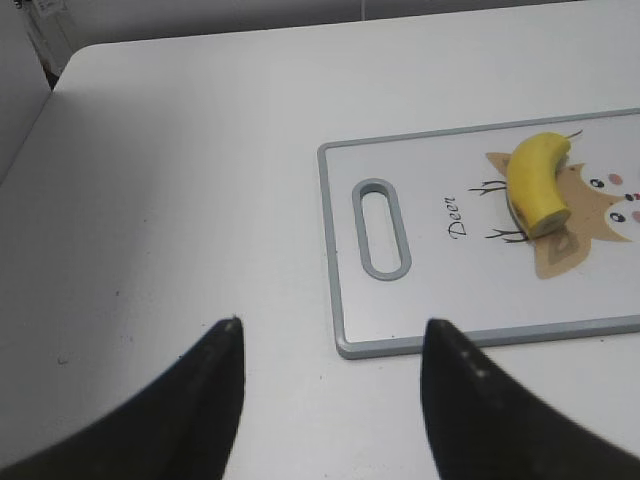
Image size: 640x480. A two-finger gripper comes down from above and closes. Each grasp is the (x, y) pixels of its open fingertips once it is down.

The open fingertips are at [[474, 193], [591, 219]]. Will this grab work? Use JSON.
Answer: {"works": true}

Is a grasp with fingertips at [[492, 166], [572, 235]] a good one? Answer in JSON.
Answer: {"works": true}

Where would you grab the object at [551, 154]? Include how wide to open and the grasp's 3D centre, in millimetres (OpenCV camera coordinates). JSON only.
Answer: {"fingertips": [[490, 181], [564, 194]], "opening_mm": 58, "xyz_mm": [172, -30, 413]}

